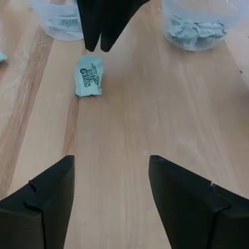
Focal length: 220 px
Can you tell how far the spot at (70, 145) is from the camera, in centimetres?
Approx. 19.9 cm
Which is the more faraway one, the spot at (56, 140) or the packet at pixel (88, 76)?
The packet at pixel (88, 76)
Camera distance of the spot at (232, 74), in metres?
Approx. 0.287 m
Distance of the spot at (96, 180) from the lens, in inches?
Approx. 7.2 in
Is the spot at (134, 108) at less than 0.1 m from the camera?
No
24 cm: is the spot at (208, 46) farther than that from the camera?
Yes
